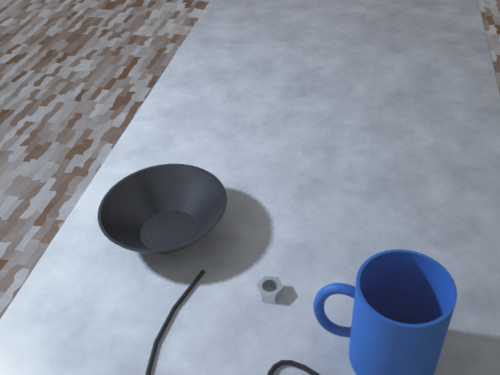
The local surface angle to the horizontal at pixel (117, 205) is 51°.
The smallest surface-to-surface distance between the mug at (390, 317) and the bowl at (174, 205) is 15.5 centimetres.
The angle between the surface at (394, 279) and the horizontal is 90°.
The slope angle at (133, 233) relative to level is 47°.
